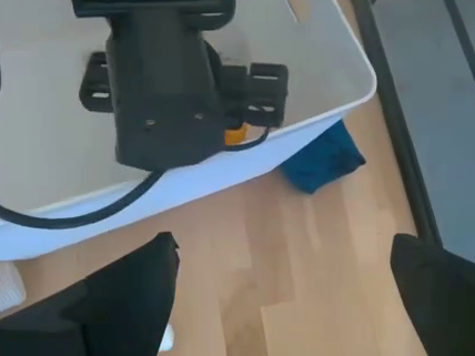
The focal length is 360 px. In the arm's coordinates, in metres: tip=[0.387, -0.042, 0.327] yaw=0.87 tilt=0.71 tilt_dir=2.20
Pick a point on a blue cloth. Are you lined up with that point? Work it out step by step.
Blue cloth: at (322, 162)
Going straight down, the gripper lands at: (203, 291)
Offset right in the image ≈ 0.138 m
Offset up in the image ≈ 0.154 m
Image right, in the arm's axes = (cos(yaw), sin(yaw)) = (cos(0.87), sin(0.87)) = (0.645, 0.764)
Image up, in the arm's axes = (-sin(yaw), cos(yaw)) = (-0.764, 0.645)
Move = offset right · image right + offset up · image up = 0.138 · (0.645, 0.764) + 0.154 · (-0.764, 0.645) = (-0.029, 0.205) m
Goal = tip + move = (0.387, -0.042) + (-0.029, 0.205) = (0.358, 0.163) m
Distance to move = √((-0.029)² + 0.205²) = 0.207 m
Lined up (within 0.02 m)? 0.207 ≥ 0.02, so no
